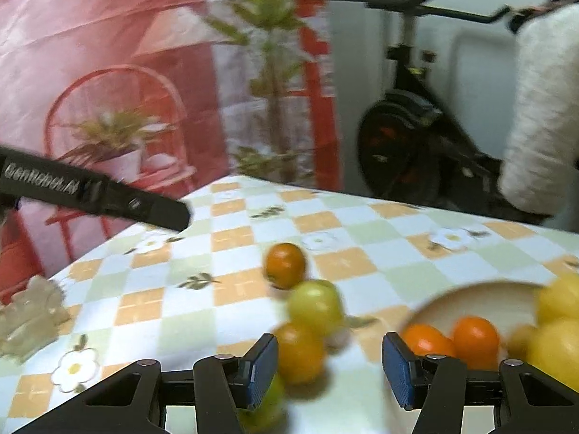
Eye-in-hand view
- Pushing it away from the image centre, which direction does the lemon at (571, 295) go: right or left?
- Right
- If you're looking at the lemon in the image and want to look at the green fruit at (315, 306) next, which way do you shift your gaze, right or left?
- Left
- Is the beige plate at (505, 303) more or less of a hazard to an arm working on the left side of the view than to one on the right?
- Less
